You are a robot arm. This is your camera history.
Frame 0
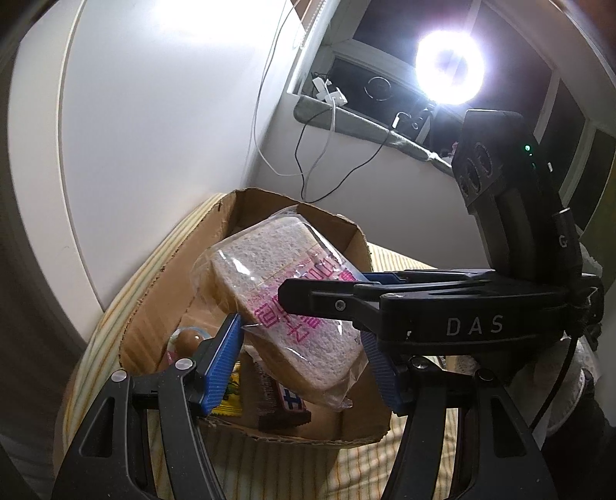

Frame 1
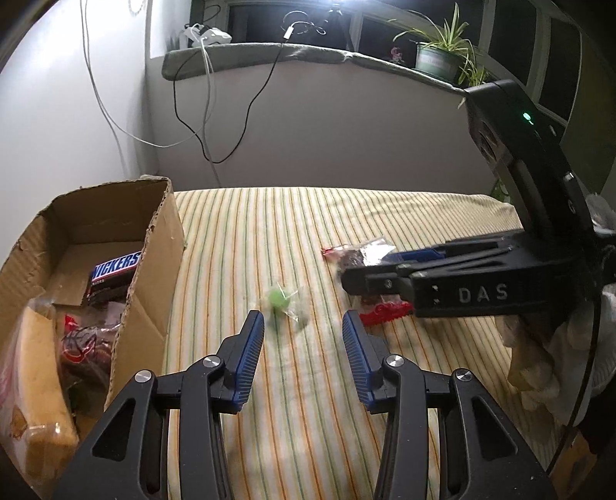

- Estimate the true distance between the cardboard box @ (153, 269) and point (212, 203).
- Approximately 13.5 centimeters.
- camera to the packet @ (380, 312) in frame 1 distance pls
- 15.0 centimeters from the camera.
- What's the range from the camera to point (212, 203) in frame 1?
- The camera is 23.4 centimeters from point (212, 203) in frame 1.
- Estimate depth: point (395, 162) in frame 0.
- Around 62.2 centimeters.
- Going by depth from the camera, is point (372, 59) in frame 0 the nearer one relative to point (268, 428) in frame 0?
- No.
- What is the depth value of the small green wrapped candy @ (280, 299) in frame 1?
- That's 15.4 centimeters.
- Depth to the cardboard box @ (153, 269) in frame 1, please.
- Roughly 11.5 centimeters.
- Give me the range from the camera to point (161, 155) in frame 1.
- The depth is 49.4 centimeters.
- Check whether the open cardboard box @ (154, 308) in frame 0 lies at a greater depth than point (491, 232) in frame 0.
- Yes.
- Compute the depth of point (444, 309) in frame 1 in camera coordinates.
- 8.2 centimeters or so.
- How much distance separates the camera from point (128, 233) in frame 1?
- The camera is 17.6 centimeters from point (128, 233) in frame 1.
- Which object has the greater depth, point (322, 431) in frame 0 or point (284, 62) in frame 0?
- Looks like point (284, 62) in frame 0.
